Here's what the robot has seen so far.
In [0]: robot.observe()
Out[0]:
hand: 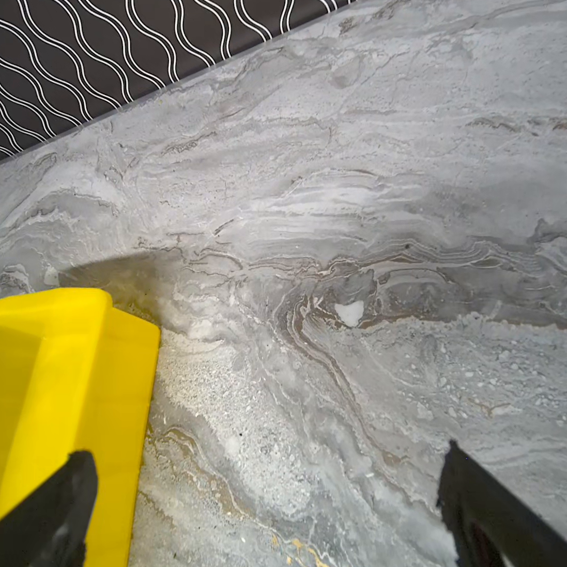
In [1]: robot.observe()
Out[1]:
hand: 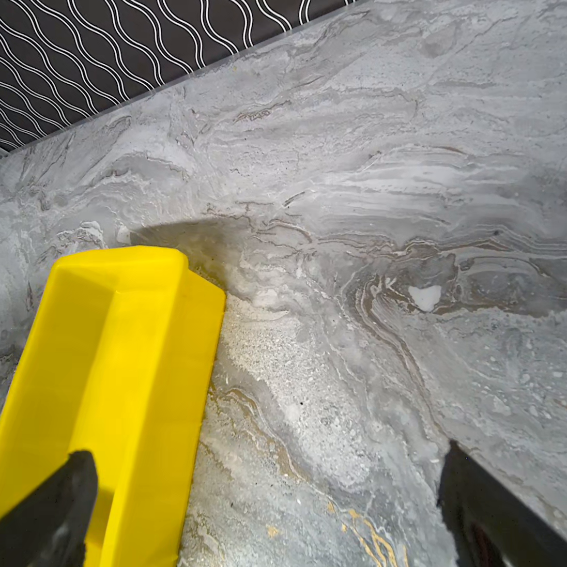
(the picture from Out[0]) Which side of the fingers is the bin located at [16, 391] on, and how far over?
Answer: 25.0 cm left
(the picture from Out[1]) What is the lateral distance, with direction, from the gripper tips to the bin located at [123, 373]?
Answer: 14.5 cm left
